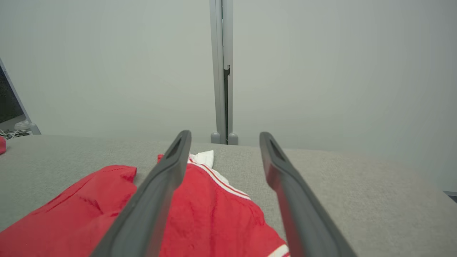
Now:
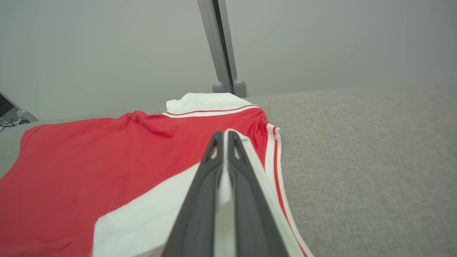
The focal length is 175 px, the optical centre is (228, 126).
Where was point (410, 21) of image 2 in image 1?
[362, 111]
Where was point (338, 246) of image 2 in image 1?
[284, 233]
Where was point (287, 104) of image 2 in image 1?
hidden
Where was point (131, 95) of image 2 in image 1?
[140, 130]
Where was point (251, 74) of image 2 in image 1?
[244, 131]
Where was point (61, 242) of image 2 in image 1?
[95, 216]
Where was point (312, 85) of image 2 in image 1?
[291, 147]
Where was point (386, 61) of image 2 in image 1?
[347, 137]
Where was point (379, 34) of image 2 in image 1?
[340, 117]
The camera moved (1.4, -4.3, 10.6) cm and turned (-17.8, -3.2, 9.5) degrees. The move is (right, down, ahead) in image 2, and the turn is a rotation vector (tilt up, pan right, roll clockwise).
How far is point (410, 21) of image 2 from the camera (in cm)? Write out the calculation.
Match in image 1: (362, 111)
Lens distortion: too large to triangulate
Depth ≈ 39.8 cm
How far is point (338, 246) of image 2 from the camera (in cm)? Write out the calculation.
Match in image 1: (284, 233)
Lens distortion: too large to triangulate
Depth ≈ 12.5 cm
